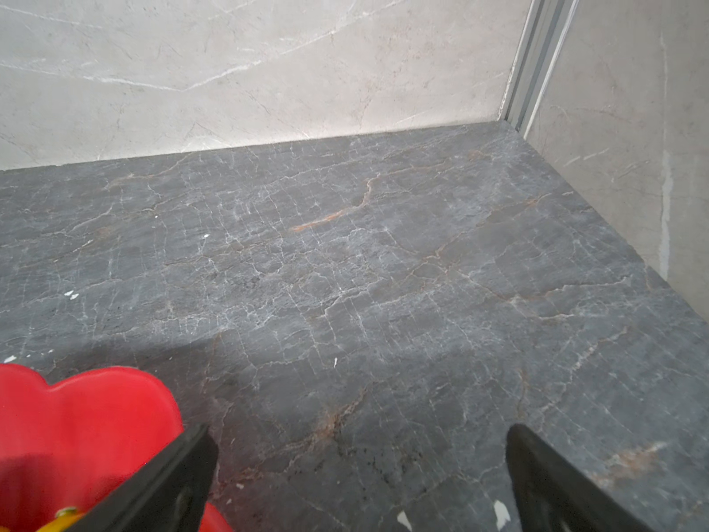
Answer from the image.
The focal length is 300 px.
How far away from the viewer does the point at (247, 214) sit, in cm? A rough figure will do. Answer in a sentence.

The distance between the lens and the point at (247, 214) is 30 centimetres.

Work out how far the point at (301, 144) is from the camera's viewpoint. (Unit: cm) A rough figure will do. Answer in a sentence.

In this image, the depth of the point at (301, 144) is roughly 39 centimetres.

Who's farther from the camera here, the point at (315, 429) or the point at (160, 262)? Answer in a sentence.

Measured from the camera, the farther of the point at (315, 429) and the point at (160, 262) is the point at (160, 262).

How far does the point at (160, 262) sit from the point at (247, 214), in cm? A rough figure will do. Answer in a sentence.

A string stretched from the point at (247, 214) to the point at (160, 262) would measure 8 centimetres.

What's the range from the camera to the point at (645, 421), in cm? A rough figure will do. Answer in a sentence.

The point at (645, 421) lies at roughly 16 centimetres from the camera.

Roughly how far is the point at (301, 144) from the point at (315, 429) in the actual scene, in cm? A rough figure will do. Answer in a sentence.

The Euclidean distance from the point at (301, 144) to the point at (315, 429) measures 32 centimetres.

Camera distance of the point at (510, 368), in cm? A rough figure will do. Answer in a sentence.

From where the picture was taken, the point at (510, 368) is about 19 centimetres away.

